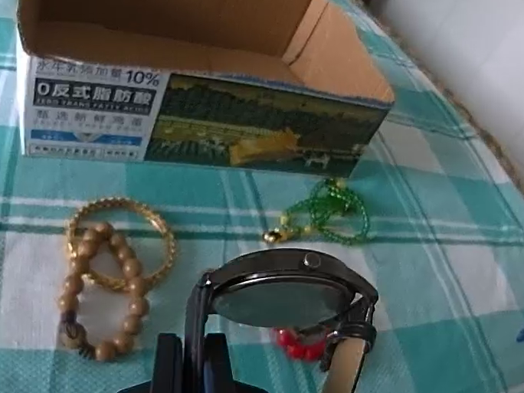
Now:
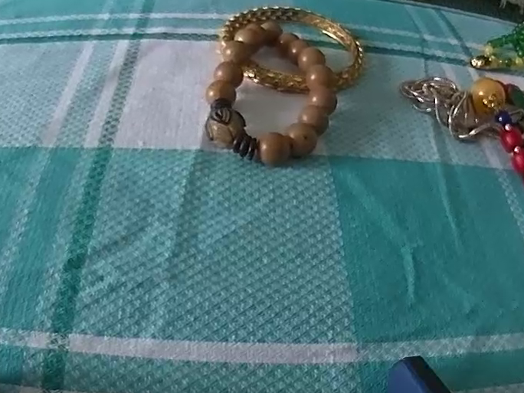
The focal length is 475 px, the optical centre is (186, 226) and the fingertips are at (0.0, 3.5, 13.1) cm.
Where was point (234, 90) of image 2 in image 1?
[77, 298]
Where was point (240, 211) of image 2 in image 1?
out of view
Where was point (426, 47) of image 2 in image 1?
[229, 224]
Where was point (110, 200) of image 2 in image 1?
out of view
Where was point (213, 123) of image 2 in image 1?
[64, 334]
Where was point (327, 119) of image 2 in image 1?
[142, 321]
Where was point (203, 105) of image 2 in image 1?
[56, 309]
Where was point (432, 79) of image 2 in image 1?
[227, 264]
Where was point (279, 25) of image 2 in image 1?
[111, 223]
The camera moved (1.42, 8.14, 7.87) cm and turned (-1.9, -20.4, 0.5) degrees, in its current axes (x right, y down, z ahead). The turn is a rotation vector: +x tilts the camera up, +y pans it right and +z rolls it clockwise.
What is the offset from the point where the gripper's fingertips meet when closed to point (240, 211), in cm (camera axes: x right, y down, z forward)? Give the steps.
Match in image 1: out of view, so can't triangulate
Depth ≈ 14.5 cm
Right of the camera = (x - centre x) × depth / focal length = (240 - 186) × 14.5 / 475 = 1.6 cm
Down from the camera = (y - centre y) × depth / focal length = (211 - 226) × 14.5 / 475 = -0.5 cm
Offset = (right, down, depth) - fingertips = (1.6, -0.5, 14.5) - (0.0, 3.5, 13.1) = (1.6, -4.0, 1.4) cm
Is that point where the fingertips would close? no
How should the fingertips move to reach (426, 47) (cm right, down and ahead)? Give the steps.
Match in image 1: (229, 224)
Lens distortion: too large to triangulate
Depth ≈ 21.3 cm
Right of the camera ≈ 12.6 cm
Down from the camera ≈ -9.4 cm
Offset = (right, down, depth) - fingertips = (12.6, -9.4, 21.3) - (0.0, 3.5, 13.1) = (12.6, -12.9, 8.2) cm
Is that point where the fingertips would close? no
